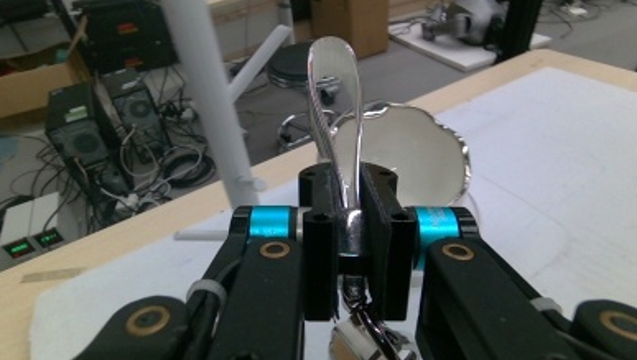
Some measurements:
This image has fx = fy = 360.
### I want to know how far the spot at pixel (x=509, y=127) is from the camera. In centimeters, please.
48.8

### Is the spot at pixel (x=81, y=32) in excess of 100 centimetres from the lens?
Yes

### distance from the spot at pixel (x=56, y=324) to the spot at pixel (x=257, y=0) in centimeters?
128.0

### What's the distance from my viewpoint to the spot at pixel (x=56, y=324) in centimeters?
31.0

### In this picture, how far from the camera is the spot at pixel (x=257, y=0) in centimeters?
131.2

